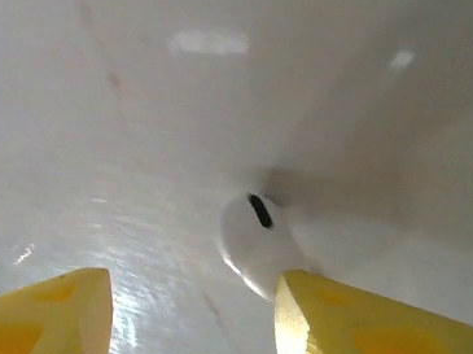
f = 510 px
**Question:** Please report the distance between the fingertips and the white earbud. (in inches) A rough figure will do.
**Answer:** 1 in

